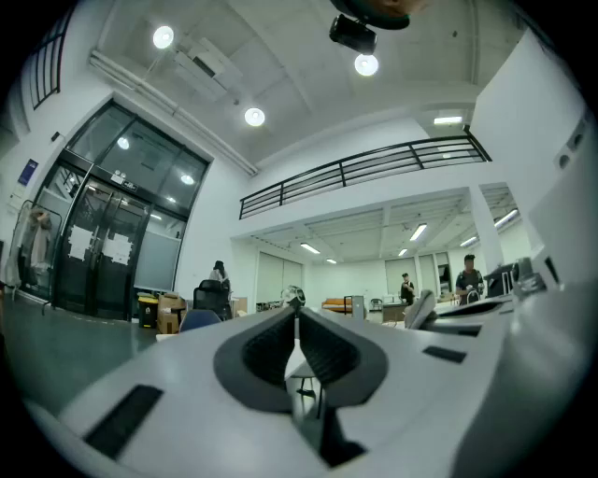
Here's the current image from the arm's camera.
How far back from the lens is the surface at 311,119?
Roughly 333.6 cm
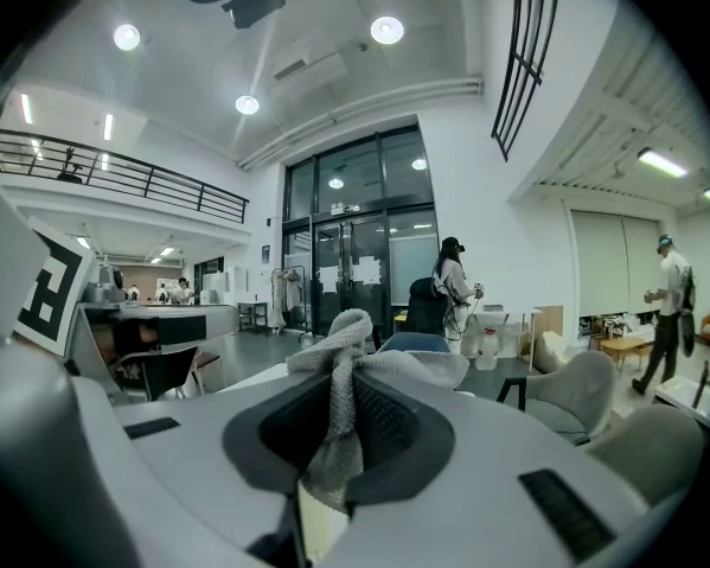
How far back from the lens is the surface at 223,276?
Roughly 412.9 cm
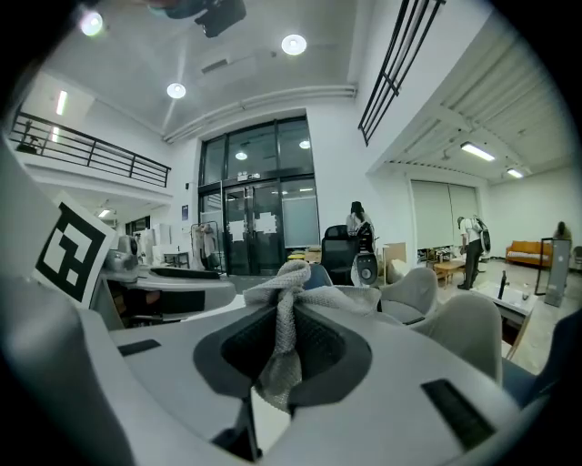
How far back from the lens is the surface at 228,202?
Roughly 363.7 cm
